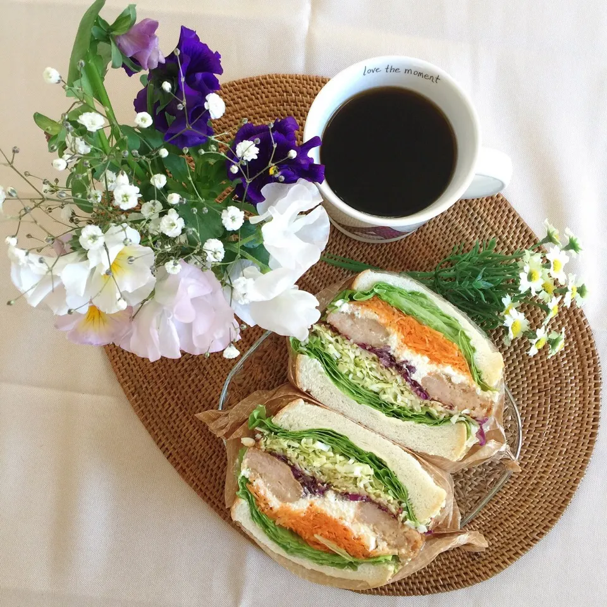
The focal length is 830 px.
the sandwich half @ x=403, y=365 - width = 4.3 inches
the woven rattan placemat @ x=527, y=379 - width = 11.5 inches
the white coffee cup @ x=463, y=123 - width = 3.7 inches
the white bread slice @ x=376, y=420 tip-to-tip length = 4.2 inches
